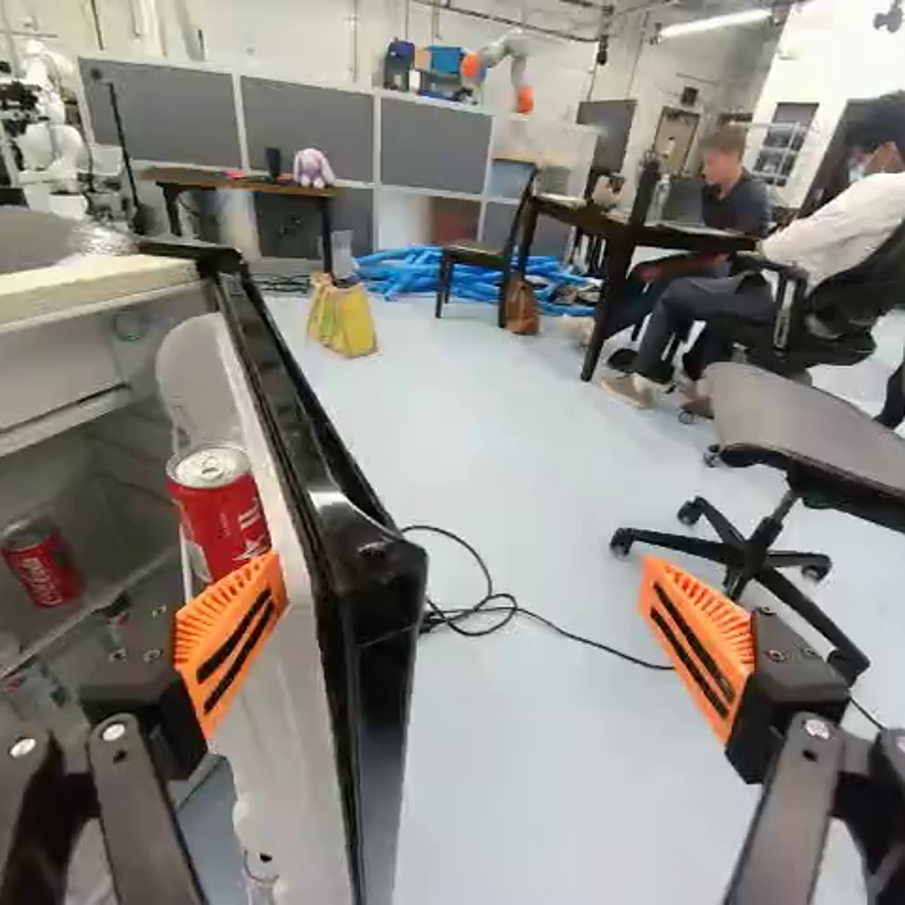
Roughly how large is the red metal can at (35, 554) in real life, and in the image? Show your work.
Real span ≈ 11.0 cm
Endpoints: (19, 522), (59, 603)
Span in pixels = sqrt((59 - 19)^2 + (603 - 522)^2) = 90 px
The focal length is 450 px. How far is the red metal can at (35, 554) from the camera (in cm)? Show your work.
Distance from the camera = focal length * real span / span in pixels = 450 * 11.0 / 90 = 55.0 cm
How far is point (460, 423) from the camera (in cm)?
190.6
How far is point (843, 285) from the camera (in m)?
1.460
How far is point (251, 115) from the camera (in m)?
2.748
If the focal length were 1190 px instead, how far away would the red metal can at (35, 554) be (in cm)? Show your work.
Distance from the camera = focal length * real span / span in pixels = 1190 * 11.0 / 90 = 145.4 cm
